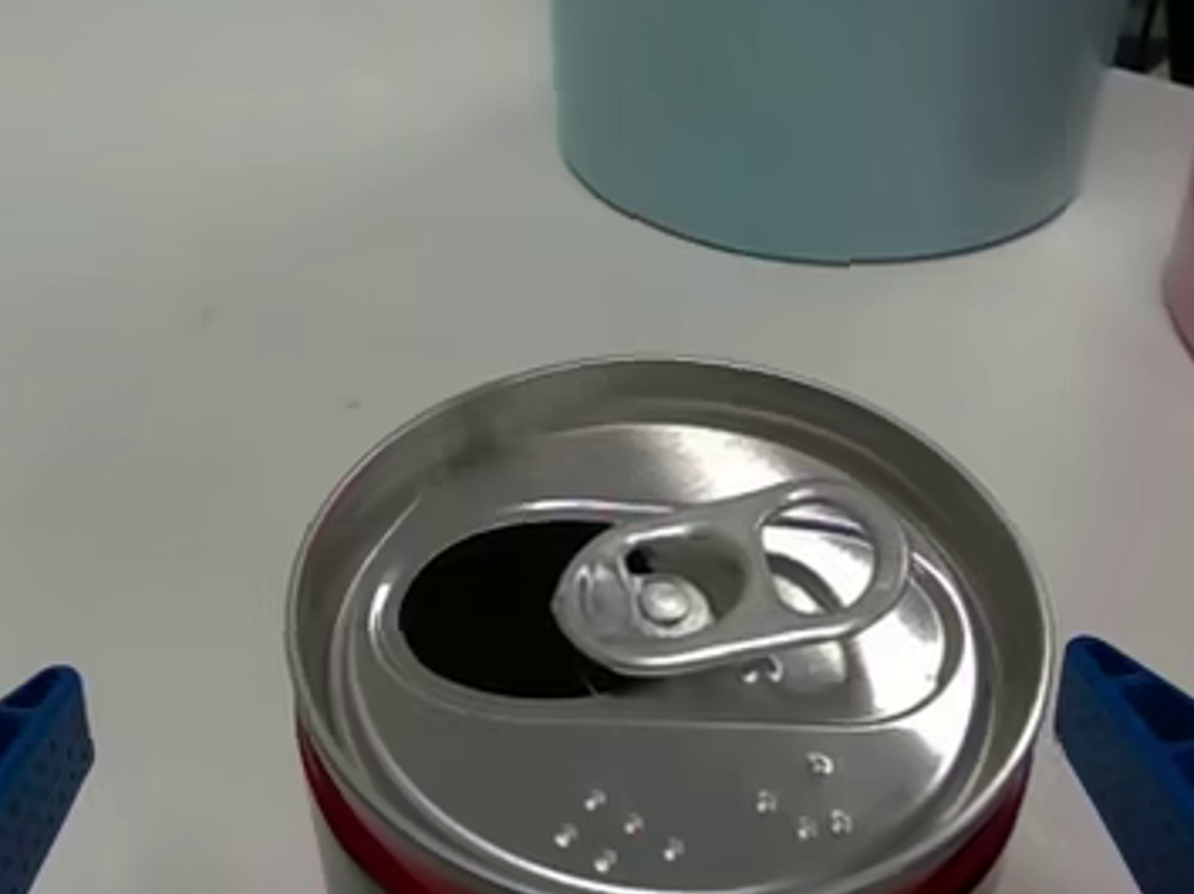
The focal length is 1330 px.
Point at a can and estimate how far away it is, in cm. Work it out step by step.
Position in the image: (666, 821)
Edges: (328, 873), (993, 873)
Apparent size = 993 - 328 = 665 px
Physical size: about 4.2 cm
Distance from the camera = focal length * physical size / apparent size = 1330 * 4.2 / 665 = 8.4 cm
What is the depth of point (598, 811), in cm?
7.9
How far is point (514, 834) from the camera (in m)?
0.077
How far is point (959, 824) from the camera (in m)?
0.077
